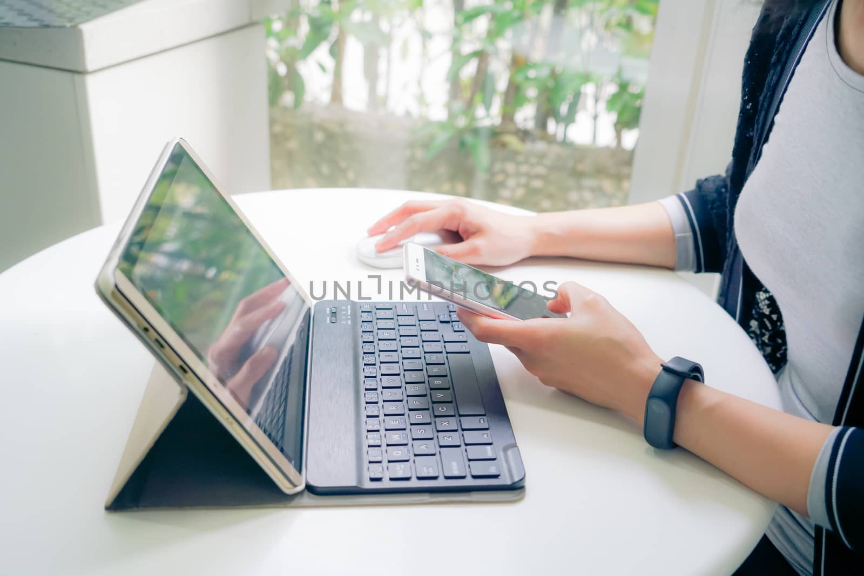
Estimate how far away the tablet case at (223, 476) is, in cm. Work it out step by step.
Endpoints: (149, 376), (521, 500)
True size ≈ 26.6 cm
Size in the image = √((521 - 149)² + (500 - 376)²) = 392 px
Focal length ≈ 680 px
Depth = focal length × true size / size in the image = 680 × 26.6 / 392 = 46.1 cm
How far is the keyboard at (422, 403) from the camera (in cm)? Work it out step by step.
Endpoints: (428, 302), (428, 481)
True size ≈ 14.4 cm
Size in the image = 481 - 302 = 179 px
Depth = focal length × true size / size in the image = 680 × 14.4 / 179 = 54.7 cm
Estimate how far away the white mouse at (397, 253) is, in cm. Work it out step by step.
Endpoints: (356, 247), (443, 242)
True size ≈ 9.8 cm
Size in the image = √((443 - 356)² + (247 - 242)²) = 87 px
Depth = focal length × true size / size in the image = 680 × 9.8 / 87 = 76.6 cm
